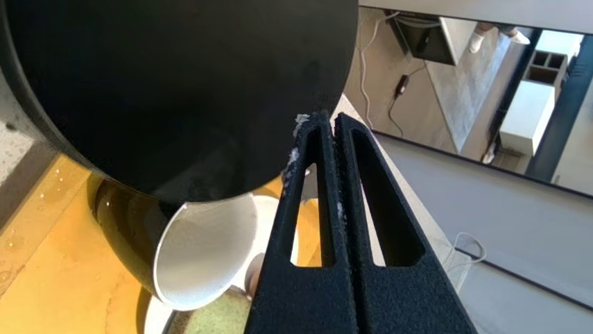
Query: Camera-to-spot at pixel x=225, y=220 range?
A: 0.499 meters
B: 0.354 meters
C: 0.251 meters
Result: B
Query: please estimate depth for the spot at pixel x=480, y=51
A: 5.478 meters
B: 3.483 meters
Result: B
Query: Does the spot at pixel x=240, y=177 fall at a range of less than 0.13 meters from the camera?
A: No
B: Yes
Result: A
